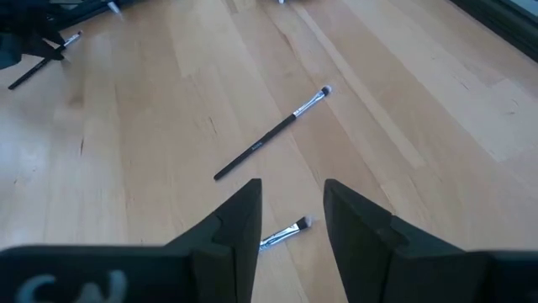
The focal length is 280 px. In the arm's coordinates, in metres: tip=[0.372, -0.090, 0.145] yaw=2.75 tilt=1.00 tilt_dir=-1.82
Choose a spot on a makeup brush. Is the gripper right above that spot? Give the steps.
Makeup brush: pixel (325, 91)
Spot straight below the gripper: (319, 274)
Offset right in the image: about 0.026 m
Offset up in the image: about 0.180 m
Image right, in the arm's axes = (cos(yaw), sin(yaw)) = (cos(2.75), sin(2.75)) = (-0.924, 0.382)
Image up, in the arm's axes = (-sin(yaw), cos(yaw)) = (-0.382, -0.924)
Move = offset right * image right + offset up * image up = 0.026 * (-0.924, 0.382) + 0.180 * (-0.382, -0.924) = (-0.093, -0.156) m
New position = tip + move = (0.372, -0.090) + (-0.093, -0.156) = (0.279, -0.246) m
Distance to move = sqrt((-0.093)^2 + (-0.156)^2) = 0.182 m
Lined up (within 0.02 m)? 0.182 >= 0.02, so no
